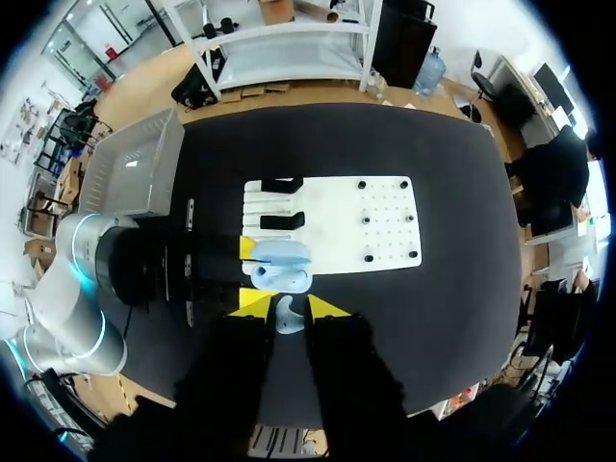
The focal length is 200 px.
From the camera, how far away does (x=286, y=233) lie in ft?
1.049

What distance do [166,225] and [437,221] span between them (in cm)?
51.6

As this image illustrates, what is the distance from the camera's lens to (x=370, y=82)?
3.759 ft

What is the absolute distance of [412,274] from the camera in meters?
0.295

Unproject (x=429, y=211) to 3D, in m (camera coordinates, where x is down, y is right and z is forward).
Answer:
(-0.024, 0.243, 0.314)

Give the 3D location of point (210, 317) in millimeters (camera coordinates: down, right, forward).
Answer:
(162, -150, 307)

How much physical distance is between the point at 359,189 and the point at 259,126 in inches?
9.14

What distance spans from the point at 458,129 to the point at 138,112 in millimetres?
2638

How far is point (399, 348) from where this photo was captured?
0.270 m

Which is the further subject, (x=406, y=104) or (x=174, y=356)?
(x=406, y=104)

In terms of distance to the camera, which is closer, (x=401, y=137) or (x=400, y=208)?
(x=400, y=208)

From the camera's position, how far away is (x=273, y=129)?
1.211ft

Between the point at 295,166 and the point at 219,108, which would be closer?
the point at 295,166

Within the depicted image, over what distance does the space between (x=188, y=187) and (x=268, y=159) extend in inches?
6.65

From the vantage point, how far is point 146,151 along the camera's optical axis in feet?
1.303

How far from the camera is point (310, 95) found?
126.2cm

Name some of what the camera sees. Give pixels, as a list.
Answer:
- small pale blue earbud [287,317]

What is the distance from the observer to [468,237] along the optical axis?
29.6 centimetres
